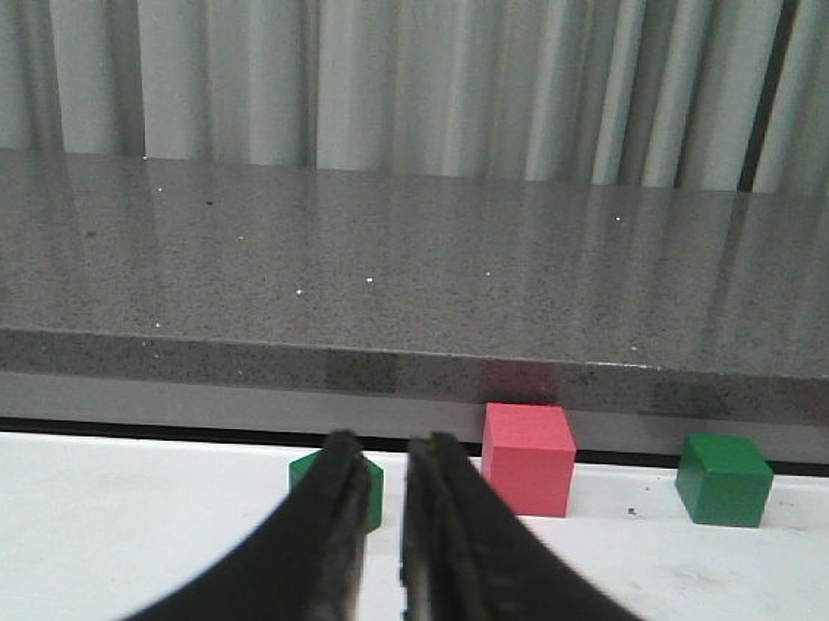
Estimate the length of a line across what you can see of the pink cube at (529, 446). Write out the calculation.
True size ≈ 8.1 cm
Opposite edges: (525, 514), (532, 406)
Size in the image = sqrt((532 - 525)^2 + (514 - 406)^2) = 108 px
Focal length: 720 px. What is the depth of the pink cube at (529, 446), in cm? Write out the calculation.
Distance = focal length * true size / size in the image = 720 * 8.1 / 108 = 54.0 cm
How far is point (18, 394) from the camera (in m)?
0.600
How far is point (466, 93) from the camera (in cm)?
109.8
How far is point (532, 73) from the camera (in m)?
1.095
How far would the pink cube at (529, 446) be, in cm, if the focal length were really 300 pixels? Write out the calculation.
Distance = focal length * true size / size in the image = 300 * 8.1 / 108 = 22.5 cm
